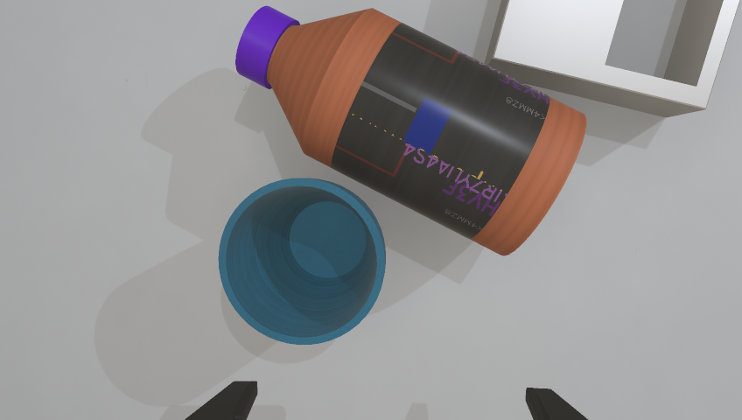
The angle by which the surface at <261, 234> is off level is 80°.
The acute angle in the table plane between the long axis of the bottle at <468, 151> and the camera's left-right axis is 27°.
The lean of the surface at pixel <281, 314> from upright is 4°.
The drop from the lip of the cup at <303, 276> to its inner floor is 6 cm.
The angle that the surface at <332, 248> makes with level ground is 0°.
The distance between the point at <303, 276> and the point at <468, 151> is 11 cm.
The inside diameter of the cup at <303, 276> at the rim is 6 cm.
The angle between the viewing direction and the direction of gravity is 6°.
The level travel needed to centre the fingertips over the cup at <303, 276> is 5 cm.
